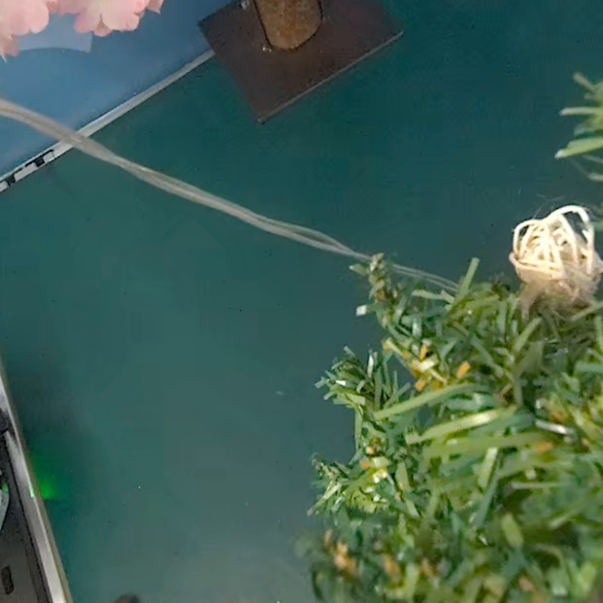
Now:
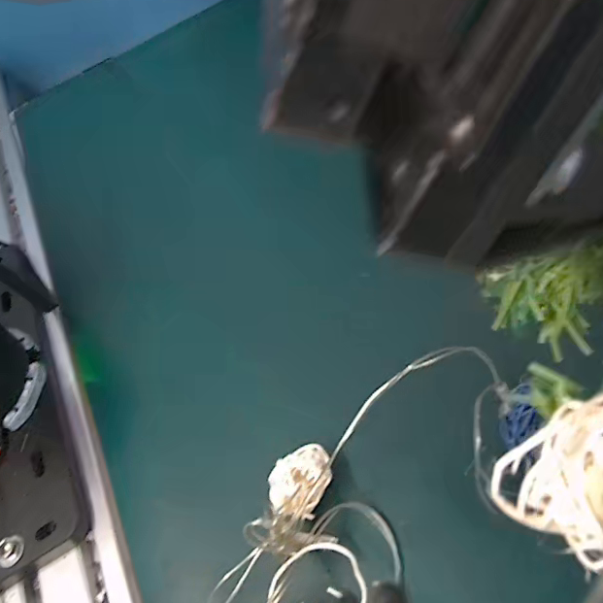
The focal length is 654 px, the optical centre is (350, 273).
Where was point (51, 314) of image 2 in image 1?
[8, 433]
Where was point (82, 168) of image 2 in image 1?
[29, 276]
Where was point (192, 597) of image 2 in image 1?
out of view
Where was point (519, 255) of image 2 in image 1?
moved
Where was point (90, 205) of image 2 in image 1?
[39, 316]
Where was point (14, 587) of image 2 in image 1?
out of view
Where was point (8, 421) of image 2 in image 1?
out of view
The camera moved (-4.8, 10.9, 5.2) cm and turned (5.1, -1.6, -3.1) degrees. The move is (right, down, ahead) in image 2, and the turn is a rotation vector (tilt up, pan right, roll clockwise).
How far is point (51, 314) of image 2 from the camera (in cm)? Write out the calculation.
In image 1: (8, 433)
Lens distortion: small, but non-square pixels can throw off triangulation
Depth by eye ≈ 40.8 cm
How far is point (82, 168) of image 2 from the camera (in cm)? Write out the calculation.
In image 1: (29, 276)
Lens distortion: small, but non-square pixels can throw off triangulation
Depth by eye ≈ 48.5 cm
